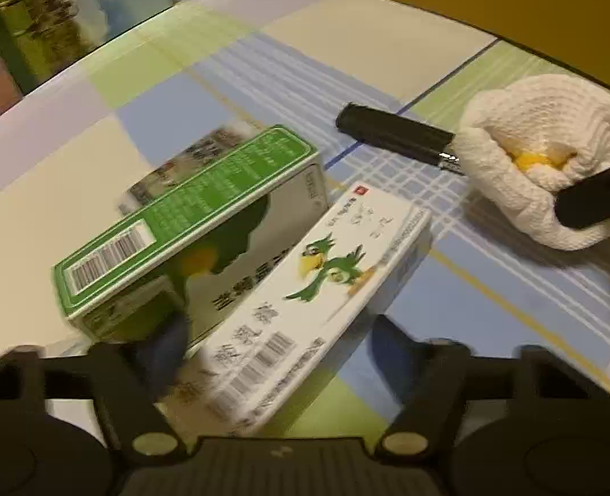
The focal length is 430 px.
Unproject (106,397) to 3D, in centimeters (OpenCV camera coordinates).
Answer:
(-3.8, 2.9, 7.3)

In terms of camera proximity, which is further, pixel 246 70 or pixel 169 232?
pixel 246 70

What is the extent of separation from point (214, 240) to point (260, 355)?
45mm

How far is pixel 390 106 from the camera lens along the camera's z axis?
0.257 meters

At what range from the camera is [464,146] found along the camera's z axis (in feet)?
0.492

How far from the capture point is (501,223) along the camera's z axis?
193 millimetres

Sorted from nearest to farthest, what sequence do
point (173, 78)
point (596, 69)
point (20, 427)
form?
1. point (20, 427)
2. point (596, 69)
3. point (173, 78)

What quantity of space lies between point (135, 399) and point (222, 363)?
0.073m

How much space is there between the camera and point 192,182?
0.538 ft

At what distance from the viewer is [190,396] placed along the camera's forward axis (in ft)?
0.458

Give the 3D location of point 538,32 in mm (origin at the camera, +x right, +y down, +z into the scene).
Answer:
(178, -157, 257)

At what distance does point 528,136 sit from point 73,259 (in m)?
0.184

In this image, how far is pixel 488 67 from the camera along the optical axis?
270 mm

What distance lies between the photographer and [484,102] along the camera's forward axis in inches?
5.74

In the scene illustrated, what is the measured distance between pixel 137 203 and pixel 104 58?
0.868 feet

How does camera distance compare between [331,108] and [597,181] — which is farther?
[331,108]

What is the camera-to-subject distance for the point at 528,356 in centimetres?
8.6

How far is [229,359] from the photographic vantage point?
0.146m

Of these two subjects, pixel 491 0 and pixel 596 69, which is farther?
pixel 491 0

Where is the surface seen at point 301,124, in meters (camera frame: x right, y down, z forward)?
(-0.002, -0.077, 0.258)

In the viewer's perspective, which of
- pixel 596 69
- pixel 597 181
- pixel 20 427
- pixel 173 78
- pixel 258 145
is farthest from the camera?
pixel 173 78

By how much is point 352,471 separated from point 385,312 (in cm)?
12.3

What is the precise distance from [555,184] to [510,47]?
203 millimetres
